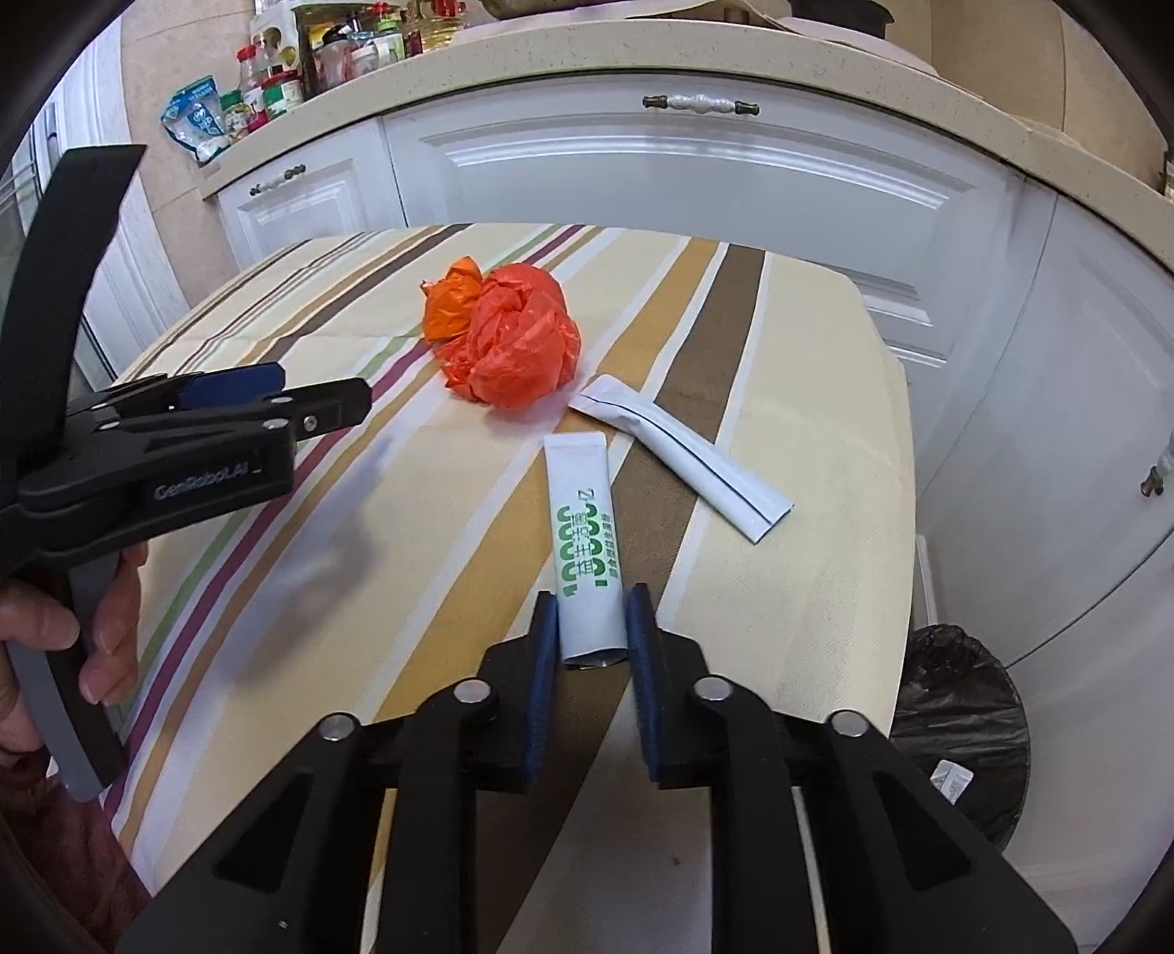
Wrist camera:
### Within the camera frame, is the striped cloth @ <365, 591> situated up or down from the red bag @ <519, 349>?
Down.

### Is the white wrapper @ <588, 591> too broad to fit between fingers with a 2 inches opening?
No.

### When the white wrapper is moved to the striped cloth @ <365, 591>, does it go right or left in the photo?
Left.

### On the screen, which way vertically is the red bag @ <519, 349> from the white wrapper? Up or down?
Up.

